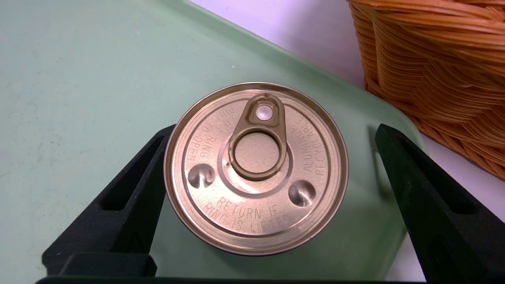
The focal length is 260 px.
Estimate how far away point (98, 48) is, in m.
0.173
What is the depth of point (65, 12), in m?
0.188
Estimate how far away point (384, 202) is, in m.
0.129
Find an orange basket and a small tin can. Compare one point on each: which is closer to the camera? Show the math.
Orange basket: pixel (432, 40), depth ~ 6.1 cm
Small tin can: pixel (257, 165), depth ~ 9.1 cm
Comparison: 6.1 < 9.1
Answer: orange basket
